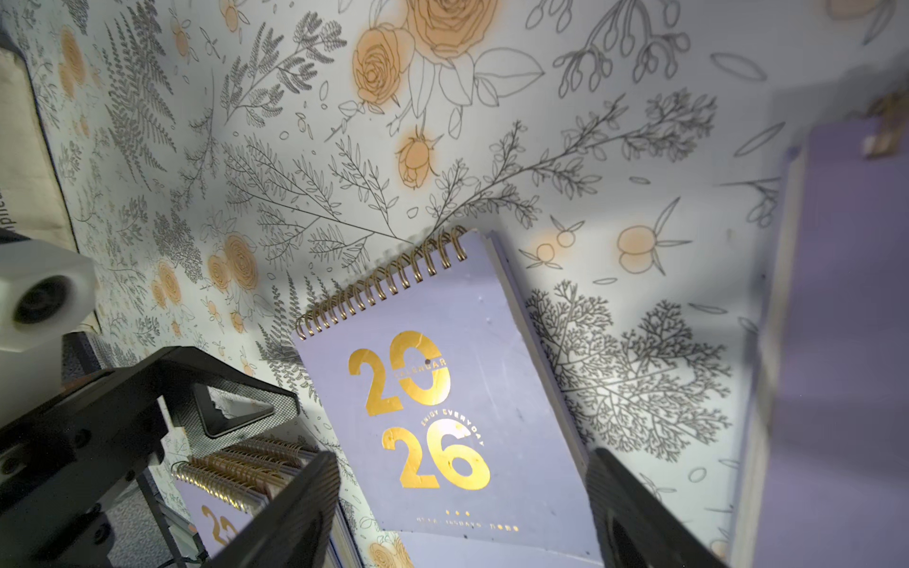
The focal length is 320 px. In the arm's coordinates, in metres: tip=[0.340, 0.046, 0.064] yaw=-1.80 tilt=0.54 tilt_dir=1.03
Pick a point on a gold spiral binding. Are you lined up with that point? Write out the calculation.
Gold spiral binding: at (342, 298)
Where the gripper would land: (512, 389)
Offset right in the picture ≈ -0.105 m
Offset up in the picture ≈ 0.016 m
Picture right, in the arm's axes = (cos(yaw), sin(yaw)) = (cos(-1.80), sin(-1.80)) = (-0.227, -0.974)
Picture up, in the arm's axes = (-sin(yaw), cos(yaw)) = (0.974, -0.227)
Move = offset right × picture right + offset up × picture up = -0.105 × (-0.227, -0.974) + 0.016 × (0.974, -0.227) = (0.039, 0.099) m
Goal = tip + move = (0.340, 0.046) + (0.039, 0.099) = (0.379, 0.145) m
Length of the move = √(0.039² + 0.099²) = 0.106 m
Lined up (within 0.02 m)? 0.106 ≥ 0.02, so no
